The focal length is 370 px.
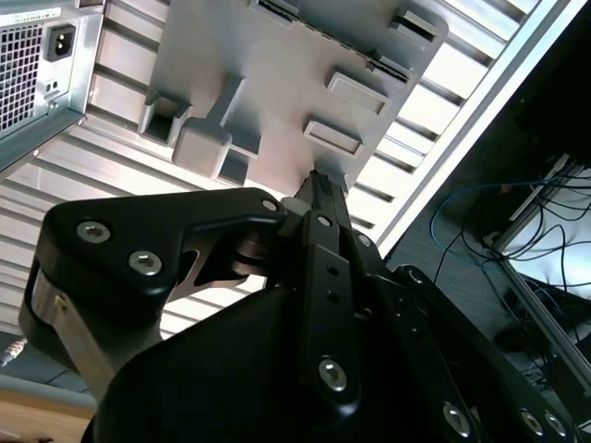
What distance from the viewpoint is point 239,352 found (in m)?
0.070

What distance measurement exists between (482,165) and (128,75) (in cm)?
124.9

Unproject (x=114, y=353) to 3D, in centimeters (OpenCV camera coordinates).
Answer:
(-3.4, 2.5, 6.8)

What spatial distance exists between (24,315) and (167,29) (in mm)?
284

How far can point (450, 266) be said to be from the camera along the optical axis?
1531 mm

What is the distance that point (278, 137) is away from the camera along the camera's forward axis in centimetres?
35.5

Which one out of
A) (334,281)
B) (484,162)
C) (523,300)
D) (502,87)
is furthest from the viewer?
(484,162)

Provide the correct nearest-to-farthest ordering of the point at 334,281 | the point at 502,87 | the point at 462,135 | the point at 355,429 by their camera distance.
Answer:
the point at 355,429, the point at 334,281, the point at 502,87, the point at 462,135

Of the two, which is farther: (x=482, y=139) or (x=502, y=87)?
(x=482, y=139)

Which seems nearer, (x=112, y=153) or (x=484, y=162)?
(x=112, y=153)

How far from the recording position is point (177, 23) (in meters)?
0.300

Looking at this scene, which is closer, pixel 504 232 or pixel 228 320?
pixel 228 320

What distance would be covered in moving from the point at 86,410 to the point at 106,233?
3.204ft

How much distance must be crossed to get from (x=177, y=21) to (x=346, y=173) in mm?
205

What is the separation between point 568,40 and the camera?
104.8 centimetres

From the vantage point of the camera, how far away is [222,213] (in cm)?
10.3

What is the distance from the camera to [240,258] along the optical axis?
0.370 ft

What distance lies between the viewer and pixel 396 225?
424 millimetres

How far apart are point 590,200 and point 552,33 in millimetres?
1149

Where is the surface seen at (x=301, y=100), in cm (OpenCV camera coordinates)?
(0.6, -10.9, 33.5)

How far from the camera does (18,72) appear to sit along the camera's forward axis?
24.0 centimetres

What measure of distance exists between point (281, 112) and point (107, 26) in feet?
0.536

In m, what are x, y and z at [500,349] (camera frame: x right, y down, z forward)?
(1.058, 0.671, 1.857)
